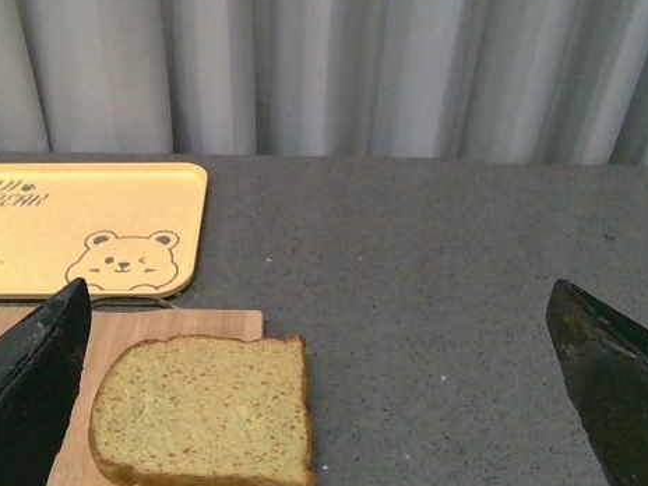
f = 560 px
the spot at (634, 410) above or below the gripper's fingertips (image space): below
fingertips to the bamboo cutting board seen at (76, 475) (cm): 33.1
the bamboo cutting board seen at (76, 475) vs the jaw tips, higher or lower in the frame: lower
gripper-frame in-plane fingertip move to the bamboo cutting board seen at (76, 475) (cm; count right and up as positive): (-12.7, -27.6)
